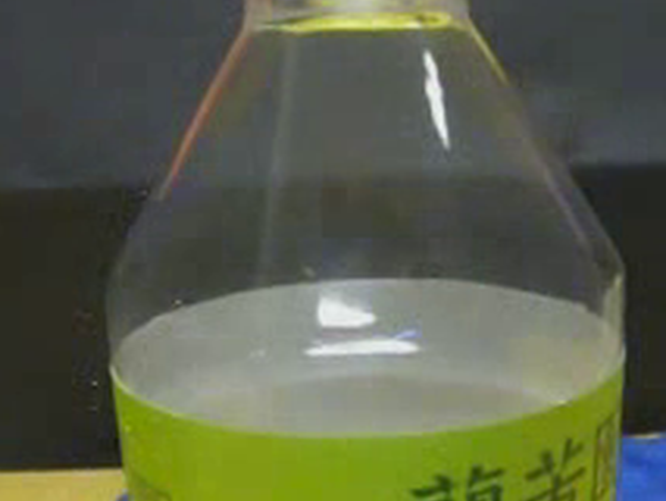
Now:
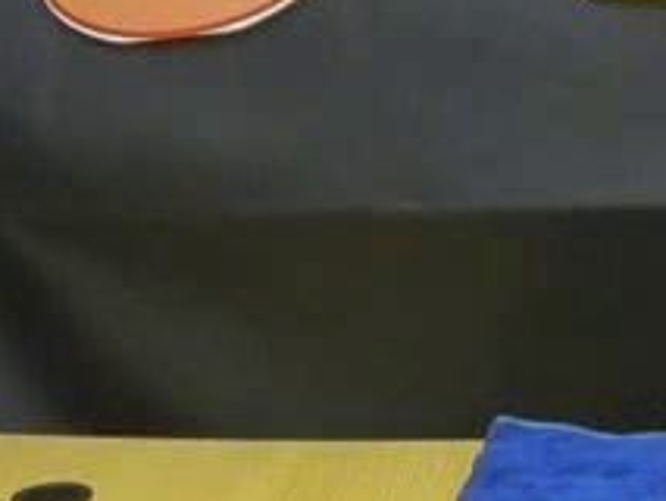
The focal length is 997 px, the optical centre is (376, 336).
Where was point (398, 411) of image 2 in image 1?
[42, 435]
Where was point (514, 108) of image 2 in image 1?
[164, 54]
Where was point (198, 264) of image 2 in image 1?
out of view
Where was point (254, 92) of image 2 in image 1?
out of view
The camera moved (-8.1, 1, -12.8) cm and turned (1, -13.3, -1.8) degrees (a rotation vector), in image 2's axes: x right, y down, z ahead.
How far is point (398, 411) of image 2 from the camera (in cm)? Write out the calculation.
Match in image 1: (42, 435)
Lens distortion: too large to triangulate
Depth by eye ≈ 70.8 cm
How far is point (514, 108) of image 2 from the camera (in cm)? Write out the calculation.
Match in image 1: (164, 54)
Lens distortion: too large to triangulate
Depth by eye ≈ 65.2 cm
